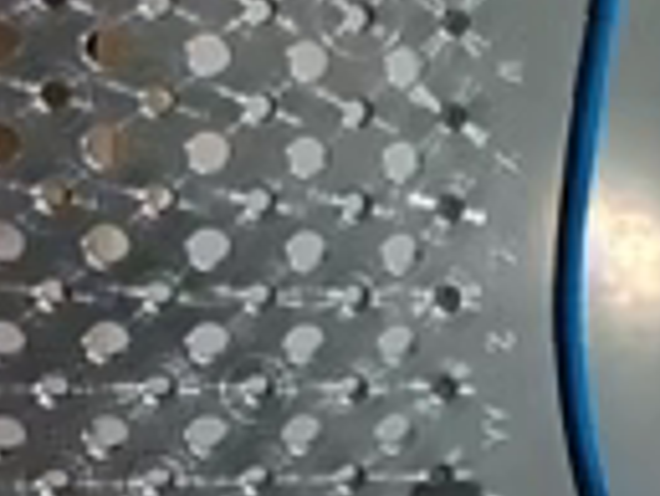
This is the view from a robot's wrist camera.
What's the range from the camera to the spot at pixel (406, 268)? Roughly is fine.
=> 337 millimeters
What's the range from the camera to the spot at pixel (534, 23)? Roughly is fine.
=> 335 millimeters
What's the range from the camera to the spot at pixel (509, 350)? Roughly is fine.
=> 342 millimeters
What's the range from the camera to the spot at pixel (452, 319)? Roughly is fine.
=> 340 millimeters
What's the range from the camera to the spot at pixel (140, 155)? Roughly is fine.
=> 330 millimeters
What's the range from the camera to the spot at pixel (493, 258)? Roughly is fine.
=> 339 millimeters
